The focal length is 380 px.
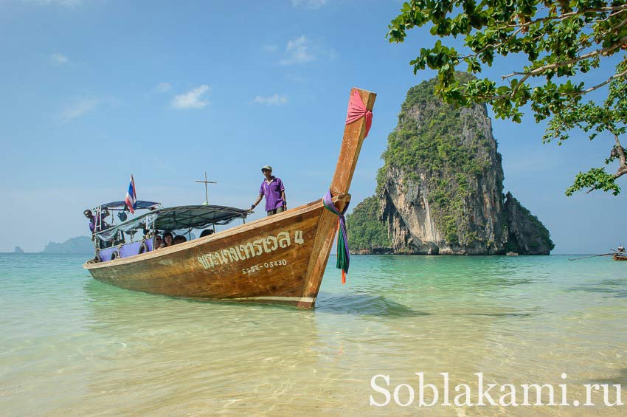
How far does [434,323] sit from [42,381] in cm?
382

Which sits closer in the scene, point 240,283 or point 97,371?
point 97,371

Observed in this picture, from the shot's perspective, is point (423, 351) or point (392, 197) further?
point (392, 197)

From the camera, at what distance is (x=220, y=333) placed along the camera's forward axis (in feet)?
13.5

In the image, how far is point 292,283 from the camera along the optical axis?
222 inches

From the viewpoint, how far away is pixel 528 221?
58719 mm

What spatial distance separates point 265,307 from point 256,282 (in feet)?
1.32

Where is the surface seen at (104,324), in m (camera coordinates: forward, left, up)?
(4.79, 2.63, -1.46)

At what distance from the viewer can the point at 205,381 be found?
2570 millimetres

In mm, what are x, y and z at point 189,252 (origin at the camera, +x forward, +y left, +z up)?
(6055, 1969, -694)

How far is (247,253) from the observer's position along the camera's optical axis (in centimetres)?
555

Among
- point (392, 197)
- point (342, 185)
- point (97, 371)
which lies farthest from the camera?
point (392, 197)

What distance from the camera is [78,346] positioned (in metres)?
3.70

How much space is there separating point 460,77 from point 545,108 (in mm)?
58893

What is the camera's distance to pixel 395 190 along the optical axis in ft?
183

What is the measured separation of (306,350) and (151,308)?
3.64m

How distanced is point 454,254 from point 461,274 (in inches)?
1514

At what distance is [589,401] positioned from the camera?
2.17m

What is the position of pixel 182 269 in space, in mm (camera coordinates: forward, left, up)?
(6336, 2184, -1009)

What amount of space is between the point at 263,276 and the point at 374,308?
1785 mm

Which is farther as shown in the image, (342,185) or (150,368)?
(342,185)

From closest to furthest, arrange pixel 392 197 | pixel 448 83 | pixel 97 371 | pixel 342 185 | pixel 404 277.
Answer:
pixel 97 371 < pixel 448 83 < pixel 342 185 < pixel 404 277 < pixel 392 197

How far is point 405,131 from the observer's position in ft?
194
